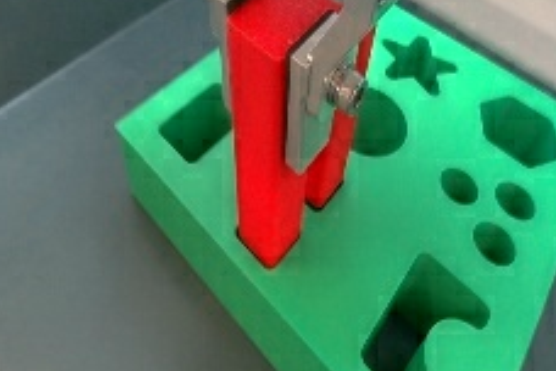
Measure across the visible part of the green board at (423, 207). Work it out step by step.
Real size ≈ 23.6 cm
Edge pixels: (256, 345), (552, 101)
Size in pixels = √((552 - 256)² + (345 - 101)²) = 384 px
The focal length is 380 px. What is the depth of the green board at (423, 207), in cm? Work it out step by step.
Distance = focal length · real size / size in pixels = 380 · 23.6 / 384 = 23.4 cm
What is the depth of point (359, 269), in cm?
19.1
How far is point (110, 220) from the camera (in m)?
0.260
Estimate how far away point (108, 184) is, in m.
0.276
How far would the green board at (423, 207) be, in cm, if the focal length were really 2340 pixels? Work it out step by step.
Distance = focal length · real size / size in pixels = 2340 · 23.6 / 384 = 143.8 cm
